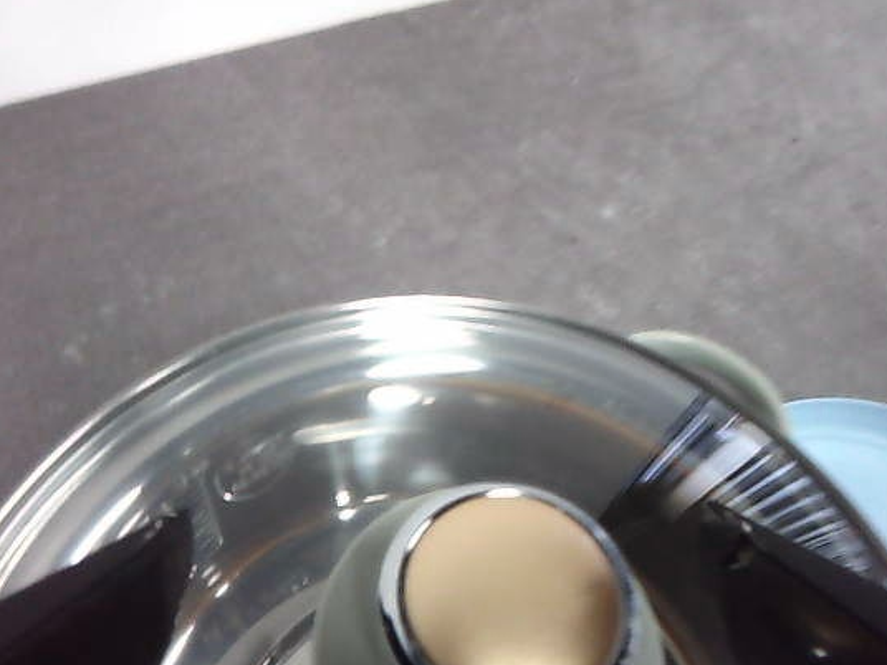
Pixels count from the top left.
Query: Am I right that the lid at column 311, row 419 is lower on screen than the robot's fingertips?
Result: no
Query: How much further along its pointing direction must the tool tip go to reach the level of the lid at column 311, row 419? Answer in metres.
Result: 0.095 metres
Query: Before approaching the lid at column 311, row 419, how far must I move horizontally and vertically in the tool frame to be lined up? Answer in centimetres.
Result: left 4.1 centimetres; down 2.0 centimetres
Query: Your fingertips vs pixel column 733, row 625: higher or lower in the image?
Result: higher
